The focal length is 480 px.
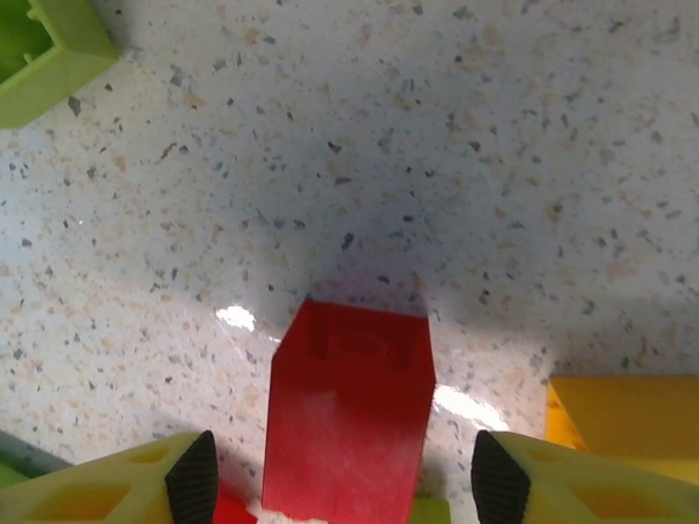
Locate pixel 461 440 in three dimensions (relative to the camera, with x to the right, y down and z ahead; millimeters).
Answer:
(30, 48, 126)

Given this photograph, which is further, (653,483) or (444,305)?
(444,305)

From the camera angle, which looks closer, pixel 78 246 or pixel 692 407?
pixel 692 407

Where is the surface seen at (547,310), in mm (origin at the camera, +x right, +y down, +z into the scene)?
(47, 12, 114)

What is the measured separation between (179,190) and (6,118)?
3.9cm

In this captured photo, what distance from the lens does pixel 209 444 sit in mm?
87

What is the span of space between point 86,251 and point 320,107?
0.235ft

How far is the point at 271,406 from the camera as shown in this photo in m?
0.093

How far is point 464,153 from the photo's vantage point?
10.6 centimetres

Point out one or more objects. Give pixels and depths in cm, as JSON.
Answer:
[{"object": "yellow brick", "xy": [632, 432], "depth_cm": 9.5}, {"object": "small red brick", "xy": [348, 426], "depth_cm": 9.2}]

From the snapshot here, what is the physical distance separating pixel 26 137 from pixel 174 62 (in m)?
0.044

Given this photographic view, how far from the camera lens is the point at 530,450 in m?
0.079

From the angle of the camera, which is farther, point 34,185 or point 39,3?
point 34,185

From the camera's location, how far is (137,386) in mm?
132

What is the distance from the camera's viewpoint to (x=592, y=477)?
2.73 inches

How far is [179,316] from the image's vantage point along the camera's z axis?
12.5 cm

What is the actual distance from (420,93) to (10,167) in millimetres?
103

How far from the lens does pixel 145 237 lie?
0.120 metres
